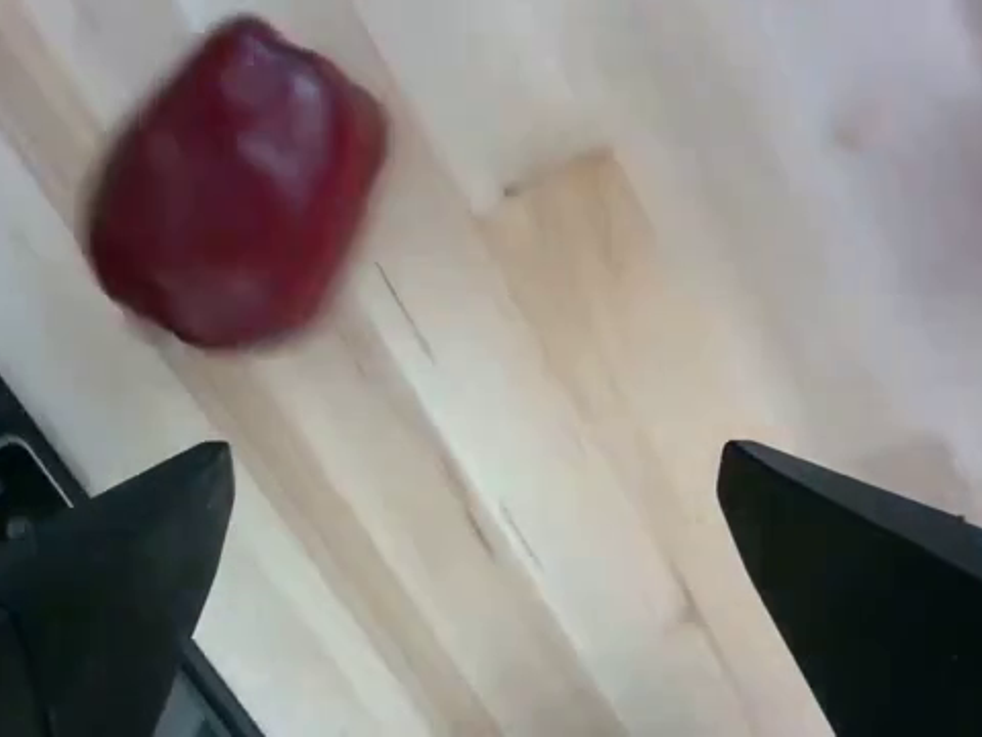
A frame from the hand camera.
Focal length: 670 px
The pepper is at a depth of 16 cm.
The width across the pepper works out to 6 cm.
